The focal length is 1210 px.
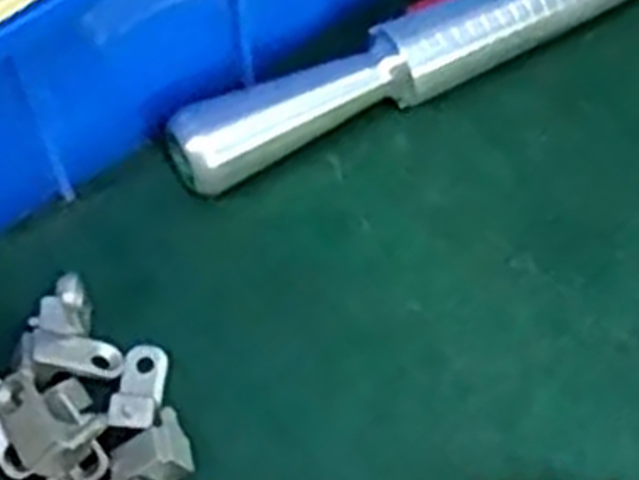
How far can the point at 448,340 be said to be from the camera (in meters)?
0.298

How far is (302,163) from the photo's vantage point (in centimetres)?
31.8

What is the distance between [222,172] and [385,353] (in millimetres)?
60

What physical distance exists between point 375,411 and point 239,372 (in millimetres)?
34

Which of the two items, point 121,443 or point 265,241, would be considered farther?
point 265,241

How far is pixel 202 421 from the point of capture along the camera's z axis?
0.288 metres

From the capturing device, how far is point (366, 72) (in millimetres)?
312

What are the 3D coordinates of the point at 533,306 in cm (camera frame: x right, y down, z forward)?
(5.4, 1.7, 30.1)

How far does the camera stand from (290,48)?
328mm

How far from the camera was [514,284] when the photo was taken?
0.997ft

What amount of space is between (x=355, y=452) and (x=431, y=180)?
7.5 cm

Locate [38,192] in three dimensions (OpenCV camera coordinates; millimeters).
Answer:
(-67, -11, 299)

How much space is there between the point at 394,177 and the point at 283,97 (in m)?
0.035

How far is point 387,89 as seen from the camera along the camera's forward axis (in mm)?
315

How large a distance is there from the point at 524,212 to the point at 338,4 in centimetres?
7.5

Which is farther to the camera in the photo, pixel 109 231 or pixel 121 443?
pixel 109 231

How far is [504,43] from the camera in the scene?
322 mm

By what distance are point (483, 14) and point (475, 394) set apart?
0.101m

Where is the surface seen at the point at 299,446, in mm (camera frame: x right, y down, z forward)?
(-5, 49, 288)

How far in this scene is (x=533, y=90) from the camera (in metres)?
0.333

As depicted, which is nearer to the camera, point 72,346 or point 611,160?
point 72,346
